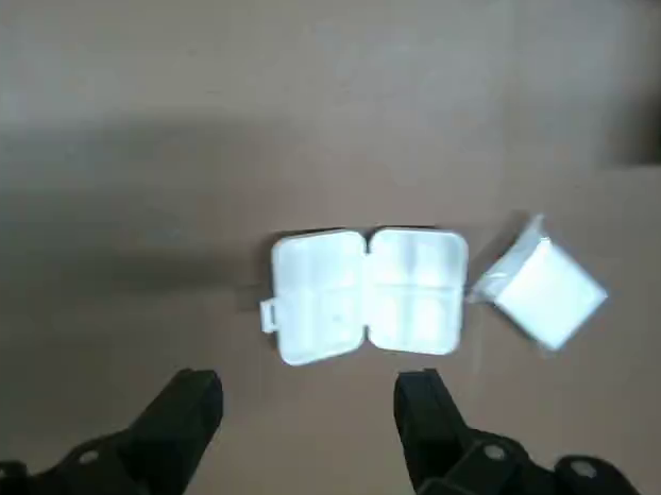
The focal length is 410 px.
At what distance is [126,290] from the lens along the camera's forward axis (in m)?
0.340

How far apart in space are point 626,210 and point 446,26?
0.750 ft

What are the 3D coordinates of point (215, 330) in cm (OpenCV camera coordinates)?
(-10.0, 7.3, 35.9)

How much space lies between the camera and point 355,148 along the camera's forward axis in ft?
1.048

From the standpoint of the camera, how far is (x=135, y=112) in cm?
29.7

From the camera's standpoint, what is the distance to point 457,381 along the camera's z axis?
0.402 meters

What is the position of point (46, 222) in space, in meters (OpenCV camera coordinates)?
(-0.218, -0.019, 0.316)

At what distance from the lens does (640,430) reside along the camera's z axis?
44.9 cm

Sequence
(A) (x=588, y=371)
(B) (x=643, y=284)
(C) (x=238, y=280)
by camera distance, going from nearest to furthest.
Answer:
(C) (x=238, y=280) → (B) (x=643, y=284) → (A) (x=588, y=371)

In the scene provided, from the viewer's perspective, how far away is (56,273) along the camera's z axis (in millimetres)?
330

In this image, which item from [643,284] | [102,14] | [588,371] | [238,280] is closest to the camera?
[102,14]

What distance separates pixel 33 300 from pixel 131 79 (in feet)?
0.644

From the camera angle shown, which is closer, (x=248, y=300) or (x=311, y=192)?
(x=311, y=192)

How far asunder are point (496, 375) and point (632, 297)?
15.0 centimetres

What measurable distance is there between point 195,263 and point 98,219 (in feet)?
0.262

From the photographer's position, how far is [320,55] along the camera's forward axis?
29.6 centimetres

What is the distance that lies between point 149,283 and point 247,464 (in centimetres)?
21.2

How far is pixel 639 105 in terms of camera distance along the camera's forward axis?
329mm

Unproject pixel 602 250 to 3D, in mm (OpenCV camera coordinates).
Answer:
(248, 2, 370)

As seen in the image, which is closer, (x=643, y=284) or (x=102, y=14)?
(x=102, y=14)

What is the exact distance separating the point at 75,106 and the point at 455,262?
30.6 centimetres

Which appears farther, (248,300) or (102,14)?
(248,300)

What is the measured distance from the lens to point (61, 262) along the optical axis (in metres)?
0.327
